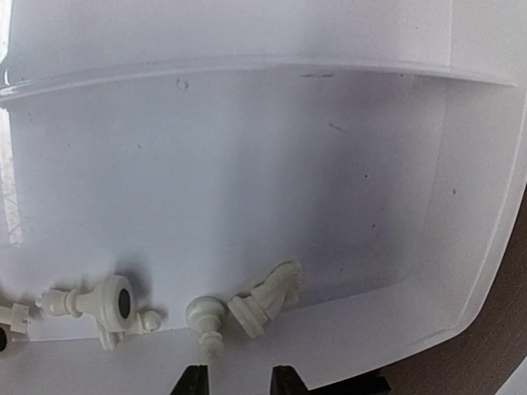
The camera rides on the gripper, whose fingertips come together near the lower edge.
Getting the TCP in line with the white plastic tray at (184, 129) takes 0.02 metres to the left and 0.07 metres up.
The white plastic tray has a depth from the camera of 0.10 metres.
